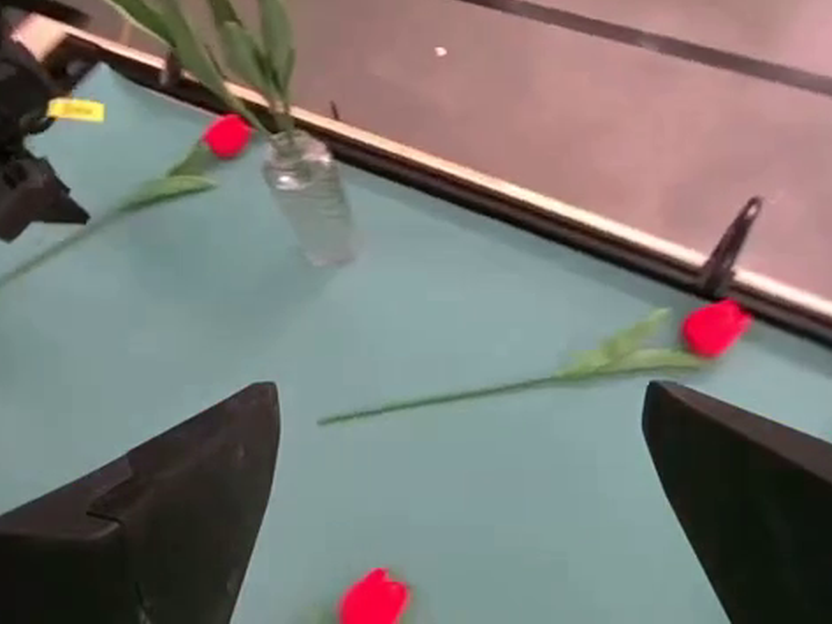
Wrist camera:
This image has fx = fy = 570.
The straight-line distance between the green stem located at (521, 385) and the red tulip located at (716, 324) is 0.155 meters.
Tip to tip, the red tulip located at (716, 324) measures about 0.049 meters.
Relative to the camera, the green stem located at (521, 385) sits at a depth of 0.455 meters.
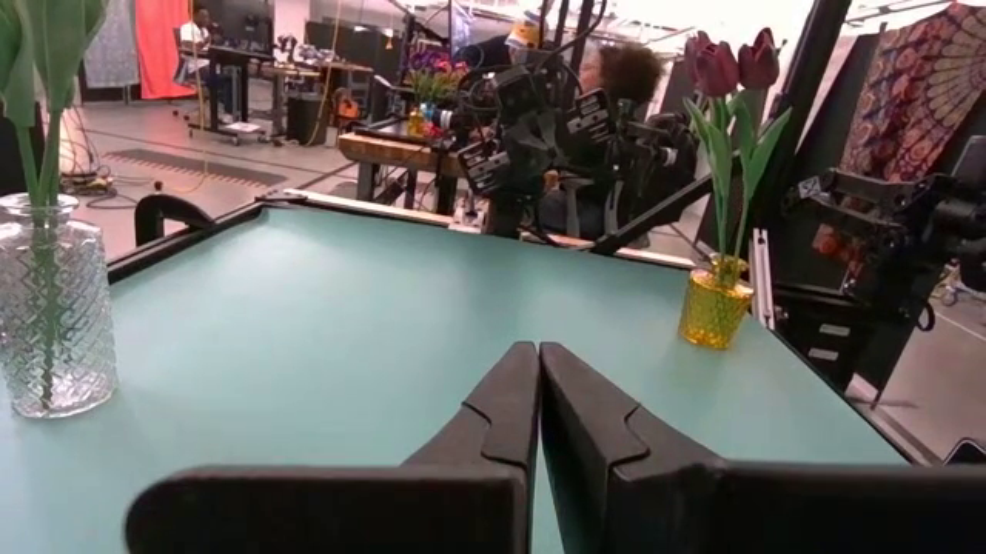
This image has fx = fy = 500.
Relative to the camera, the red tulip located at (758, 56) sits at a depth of 0.437 meters.
